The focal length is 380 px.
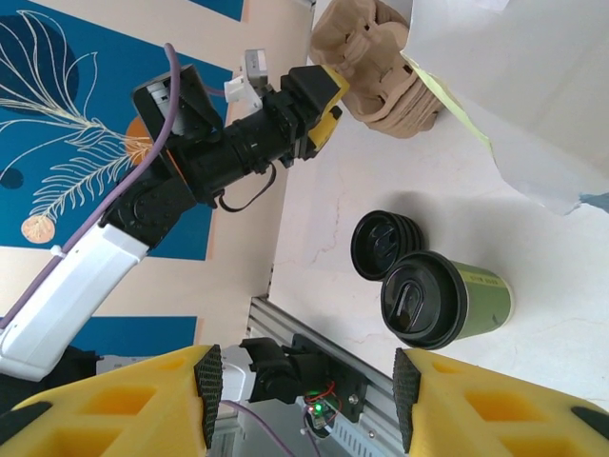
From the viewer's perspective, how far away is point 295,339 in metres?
0.693

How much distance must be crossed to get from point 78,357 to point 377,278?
365 mm

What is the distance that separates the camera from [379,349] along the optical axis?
521 millimetres

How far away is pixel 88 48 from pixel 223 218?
1.310 feet

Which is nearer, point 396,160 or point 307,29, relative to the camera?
point 396,160

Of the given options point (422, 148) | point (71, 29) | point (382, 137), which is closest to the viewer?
point (422, 148)

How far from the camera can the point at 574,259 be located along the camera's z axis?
332 mm

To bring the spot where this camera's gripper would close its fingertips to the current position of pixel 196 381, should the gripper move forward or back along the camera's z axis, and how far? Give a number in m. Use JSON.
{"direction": "back", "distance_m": 0.019}

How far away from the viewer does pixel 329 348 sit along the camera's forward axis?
60.9 centimetres

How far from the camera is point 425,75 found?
16.0 centimetres

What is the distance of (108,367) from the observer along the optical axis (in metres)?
0.437

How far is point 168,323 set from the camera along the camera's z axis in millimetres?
787

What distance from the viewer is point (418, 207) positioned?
492 mm

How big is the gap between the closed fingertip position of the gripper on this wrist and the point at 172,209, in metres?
0.305

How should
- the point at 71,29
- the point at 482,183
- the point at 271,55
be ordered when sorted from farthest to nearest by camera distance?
the point at 271,55 → the point at 71,29 → the point at 482,183

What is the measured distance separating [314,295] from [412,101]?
0.381 meters

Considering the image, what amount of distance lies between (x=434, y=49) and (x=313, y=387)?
0.518 metres

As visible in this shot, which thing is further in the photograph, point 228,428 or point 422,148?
point 228,428

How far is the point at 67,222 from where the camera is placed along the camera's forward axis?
66.8 centimetres

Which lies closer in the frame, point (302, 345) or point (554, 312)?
point (554, 312)

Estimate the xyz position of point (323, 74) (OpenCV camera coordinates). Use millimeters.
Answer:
(22, -164, 397)

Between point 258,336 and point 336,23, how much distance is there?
63.8cm

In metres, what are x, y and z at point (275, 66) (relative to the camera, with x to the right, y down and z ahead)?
(-0.063, -0.374, 0.858)

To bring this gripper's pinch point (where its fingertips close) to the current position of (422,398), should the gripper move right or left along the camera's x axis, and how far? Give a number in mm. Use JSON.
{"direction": "right", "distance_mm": 22}

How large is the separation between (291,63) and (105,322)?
0.692 meters

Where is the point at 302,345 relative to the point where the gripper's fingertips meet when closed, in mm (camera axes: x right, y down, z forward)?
(-2, 176, 577)

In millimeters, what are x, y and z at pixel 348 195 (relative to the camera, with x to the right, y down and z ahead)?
(76, -54, 620)
